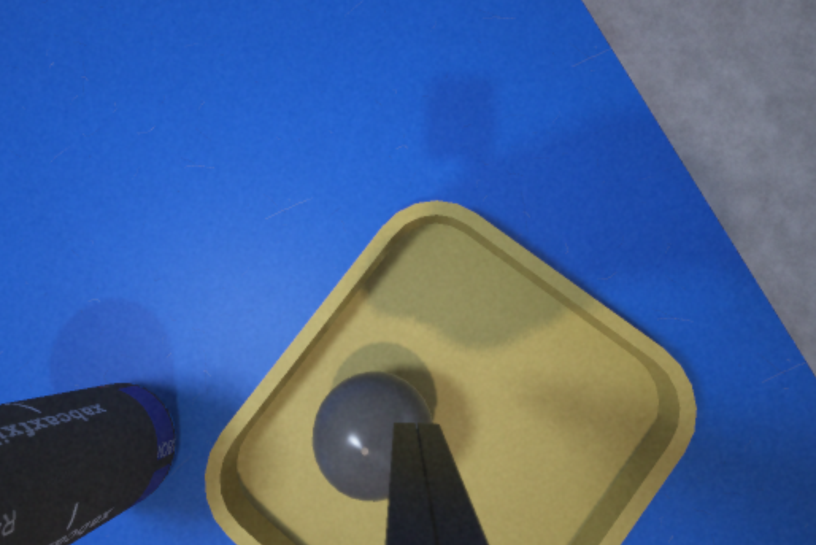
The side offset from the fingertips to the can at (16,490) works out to 13.5 centimeters to the left.
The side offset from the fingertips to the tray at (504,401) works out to 5.2 centimeters to the right.
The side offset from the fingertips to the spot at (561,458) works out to 8.0 centimeters to the right.
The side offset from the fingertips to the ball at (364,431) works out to 1.9 centimeters to the left.
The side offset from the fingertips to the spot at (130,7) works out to 17.4 centimeters to the left.
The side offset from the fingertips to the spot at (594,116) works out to 11.0 centimeters to the right.
